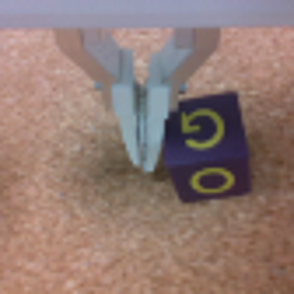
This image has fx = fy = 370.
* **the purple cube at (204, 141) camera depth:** 0.149 m.
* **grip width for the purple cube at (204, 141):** 0.032 m.
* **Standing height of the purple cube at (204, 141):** 0.040 m.
